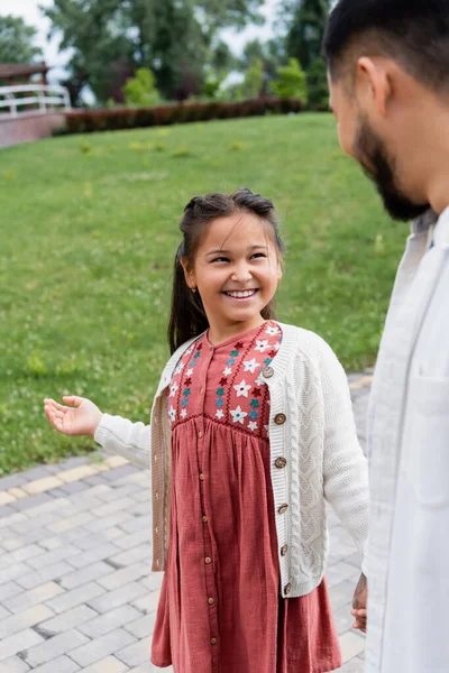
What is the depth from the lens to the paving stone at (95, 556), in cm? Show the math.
Opposite edges: (77, 555), (122, 563)
True size across the line of sight ≈ 21.7 cm
Size in pixels = √((122 - 77)² + (563 - 555)²) = 46 px
Focal length ≈ 880 px
Distance = focal length × true size / size in pixels = 880 × 21.7 / 46 = 415.1 cm
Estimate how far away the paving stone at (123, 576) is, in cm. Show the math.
Opposite edges: (99, 584), (148, 569)
True size across the line of sight ≈ 23.3 cm
Size in pixels = √((148 - 99)² + (584 - 569)²) = 51 px
Distance = focal length × true size / size in pixels = 880 × 23.3 / 51 = 402.0 cm
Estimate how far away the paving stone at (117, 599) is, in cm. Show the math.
Opposite edges: (91, 607), (144, 589)
True size across the line of sight ≈ 24.4 cm
Size in pixels = √((144 - 91)² + (607 - 589)²) = 56 px
Distance = focal length × true size / size in pixels = 880 × 24.4 / 56 = 383.4 cm
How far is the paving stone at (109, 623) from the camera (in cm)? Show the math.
Opposite edges: (83, 632), (139, 611)
True size across the line of sight ≈ 25.1 cm
Size in pixels = √((139 - 83)² + (632 - 611)²) = 60 px
Distance = focal length × true size / size in pixels = 880 × 25.1 / 60 = 368.1 cm
